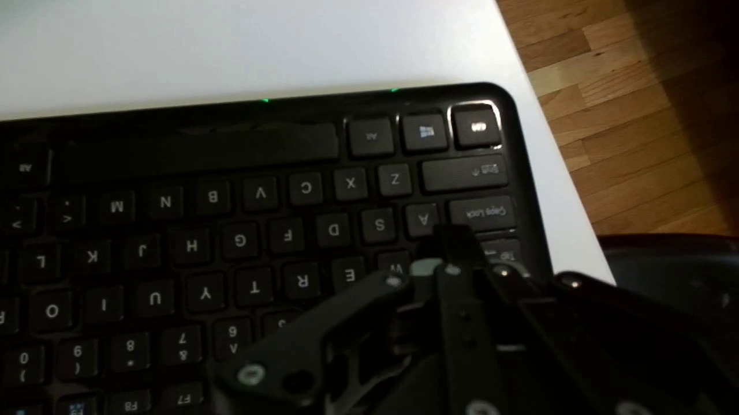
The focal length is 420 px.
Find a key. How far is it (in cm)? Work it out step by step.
Pixel: (422, 218)
Edge pixels: (406, 222), (438, 218)
Apparent size = √((438 − 406)² + (222 − 218)²) = 32 px
True size ≈ 1.3 cm
Depth = focal length × true size / apparent size = 420 × 1.3 / 32 = 17.1 cm
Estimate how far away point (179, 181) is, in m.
0.176
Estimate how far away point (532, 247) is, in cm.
18.0
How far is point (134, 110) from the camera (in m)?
0.184
